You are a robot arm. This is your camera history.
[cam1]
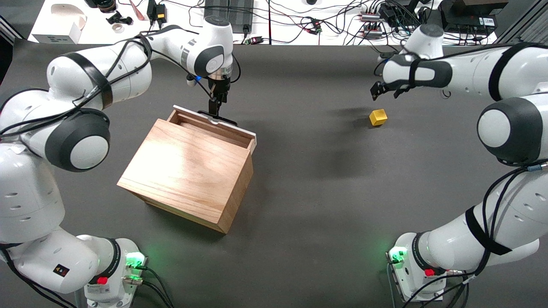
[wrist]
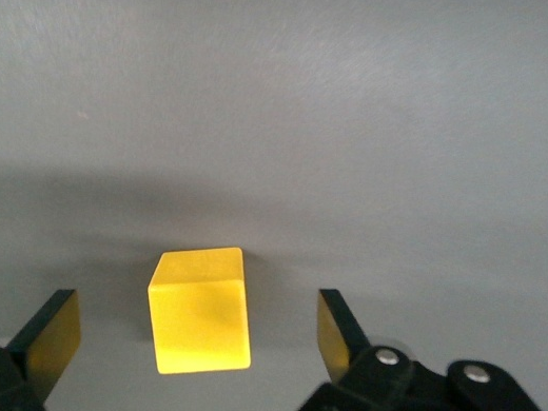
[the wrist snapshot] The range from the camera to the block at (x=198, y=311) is 21cm.
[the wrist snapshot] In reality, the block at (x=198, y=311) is 5cm wide.
